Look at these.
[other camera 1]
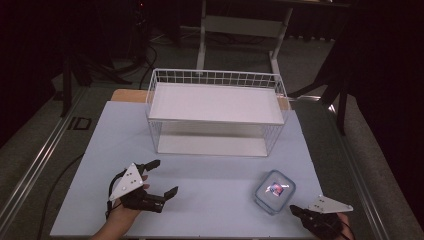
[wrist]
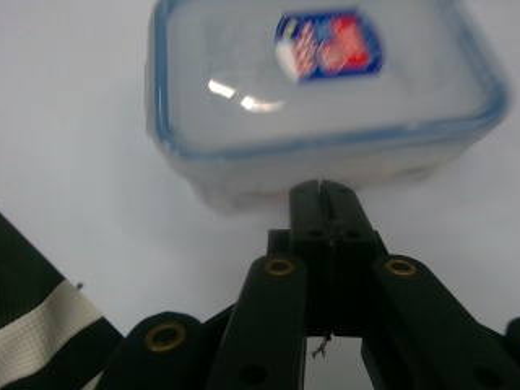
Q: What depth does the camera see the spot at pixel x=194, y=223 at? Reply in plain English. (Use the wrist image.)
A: That's 156 mm.
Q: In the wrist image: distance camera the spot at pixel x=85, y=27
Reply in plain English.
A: It's roughly 211 mm from the lens.
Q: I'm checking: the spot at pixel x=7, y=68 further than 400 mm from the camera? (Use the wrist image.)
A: no
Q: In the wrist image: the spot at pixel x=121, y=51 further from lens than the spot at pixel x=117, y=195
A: yes
